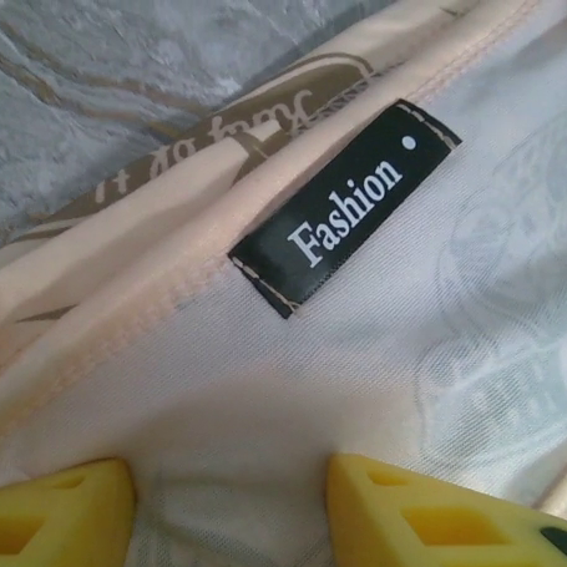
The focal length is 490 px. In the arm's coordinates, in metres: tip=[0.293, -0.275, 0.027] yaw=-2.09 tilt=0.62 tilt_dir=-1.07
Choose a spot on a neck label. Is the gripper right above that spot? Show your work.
Neck label: pixel (345, 206)
Where the gripper would land: (221, 483)
Offset right in the image ~ 0.019 m
Offset up in the image ~ 0.051 m
Image right, in the arm's axes = (cos(yaw), sin(yaw)) = (cos(-2.09), sin(-2.09)) = (-0.496, -0.868)
Image up, in the arm's axes = (-sin(yaw), cos(yaw)) = (0.868, -0.496)
Move = offset right * image right + offset up * image up = 0.019 * (-0.496, -0.868) + 0.051 * (0.868, -0.496) = (0.035, -0.042) m
Target = tip + move = (0.293, -0.275) + (0.035, -0.042) = (0.328, -0.317) m
Length of the move = sqrt(0.035**2 + (-0.042)**2) = 0.055 m
Lined up (within 0.02 m)? 0.055 >= 0.02, so no
